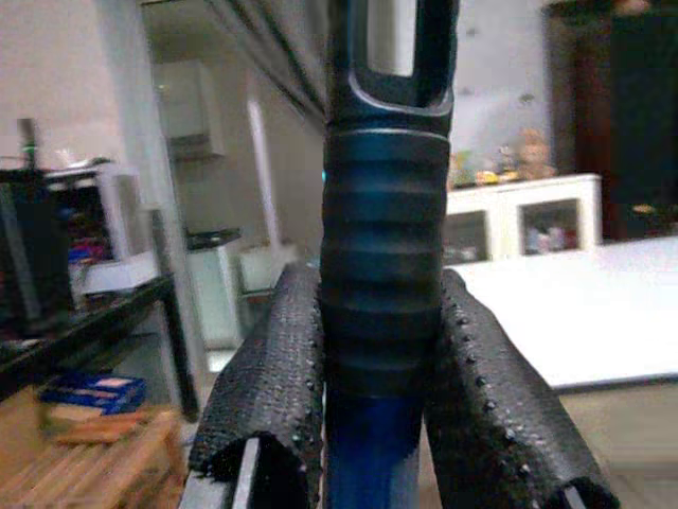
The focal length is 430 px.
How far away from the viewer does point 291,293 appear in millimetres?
82

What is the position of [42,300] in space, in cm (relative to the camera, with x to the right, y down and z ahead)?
(-67.7, 11.7, 97.6)

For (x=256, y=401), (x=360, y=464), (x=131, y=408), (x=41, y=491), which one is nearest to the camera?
(x=256, y=401)

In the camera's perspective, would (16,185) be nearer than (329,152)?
No

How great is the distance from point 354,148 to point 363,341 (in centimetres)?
3.4

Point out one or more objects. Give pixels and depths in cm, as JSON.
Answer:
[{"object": "black ribbed grip", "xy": [386, 287], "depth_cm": 7.3}]

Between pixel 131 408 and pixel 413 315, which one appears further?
pixel 131 408

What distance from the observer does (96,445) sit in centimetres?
96.6

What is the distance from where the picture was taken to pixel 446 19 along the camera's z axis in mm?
73

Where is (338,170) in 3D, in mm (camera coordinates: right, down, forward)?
(0, -14, 73)

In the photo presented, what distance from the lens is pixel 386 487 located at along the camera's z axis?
0.083 metres

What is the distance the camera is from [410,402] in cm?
8.0

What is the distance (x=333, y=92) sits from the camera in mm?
72

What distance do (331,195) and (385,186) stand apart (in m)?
0.011

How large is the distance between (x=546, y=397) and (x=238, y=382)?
43mm

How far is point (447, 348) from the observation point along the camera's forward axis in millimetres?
74

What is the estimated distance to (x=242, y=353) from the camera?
0.225 ft

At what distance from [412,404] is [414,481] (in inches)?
0.64
